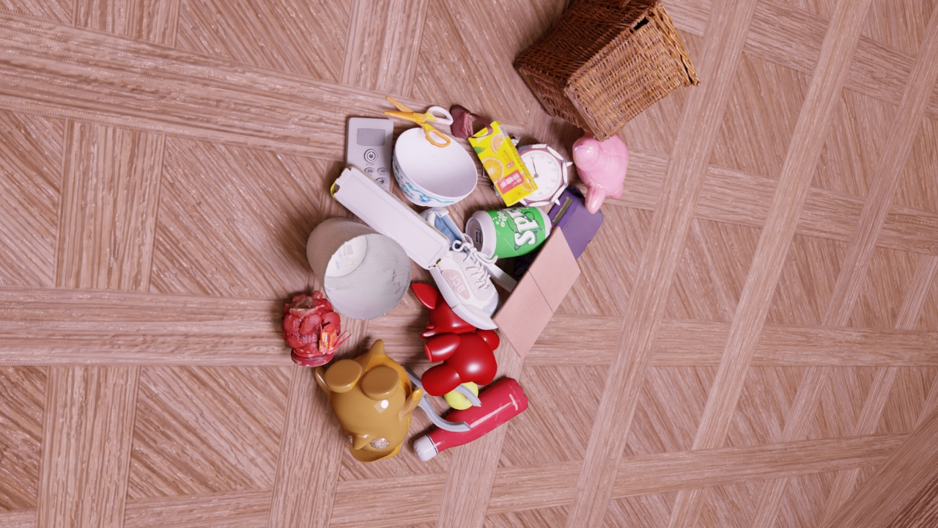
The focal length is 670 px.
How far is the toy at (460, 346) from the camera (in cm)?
119.8
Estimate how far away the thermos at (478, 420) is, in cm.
130.7
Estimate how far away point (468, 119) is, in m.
1.08
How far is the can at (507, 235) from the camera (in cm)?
120.4
